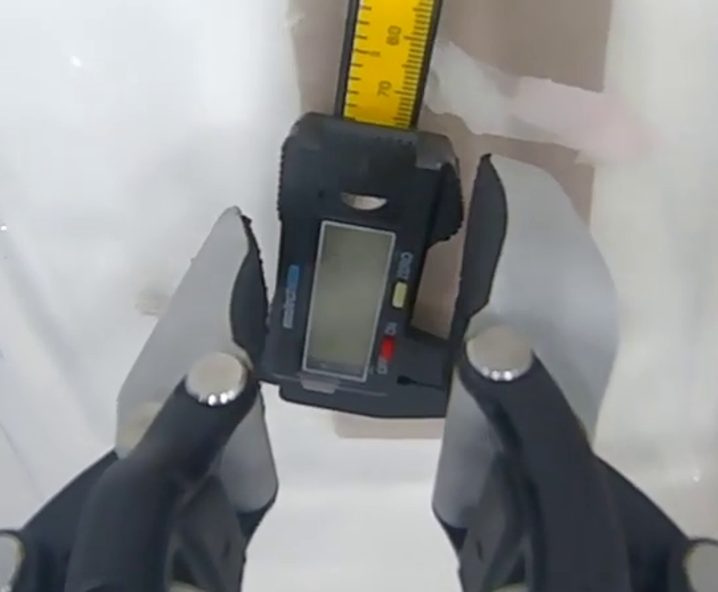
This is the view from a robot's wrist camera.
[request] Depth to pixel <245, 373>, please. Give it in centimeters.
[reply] 8.9cm
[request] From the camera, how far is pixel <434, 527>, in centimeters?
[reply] 20.6cm
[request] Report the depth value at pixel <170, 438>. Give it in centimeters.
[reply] 8.0cm
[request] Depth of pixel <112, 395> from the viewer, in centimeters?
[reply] 18.2cm
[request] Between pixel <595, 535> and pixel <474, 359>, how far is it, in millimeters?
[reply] 26mm
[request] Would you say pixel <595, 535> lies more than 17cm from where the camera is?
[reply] No
